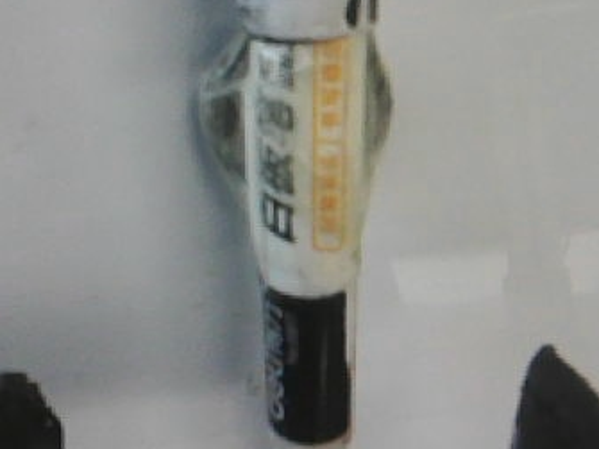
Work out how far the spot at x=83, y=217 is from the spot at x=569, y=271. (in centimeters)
About 9.1 centimeters apart.
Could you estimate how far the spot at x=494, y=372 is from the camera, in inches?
Roughly 7.0 inches.
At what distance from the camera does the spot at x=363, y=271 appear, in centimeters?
16.1 centimeters or so.
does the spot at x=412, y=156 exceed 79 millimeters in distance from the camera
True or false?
True
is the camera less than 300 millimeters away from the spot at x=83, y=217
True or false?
True
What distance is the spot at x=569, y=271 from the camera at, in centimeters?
About 16.8 centimeters.
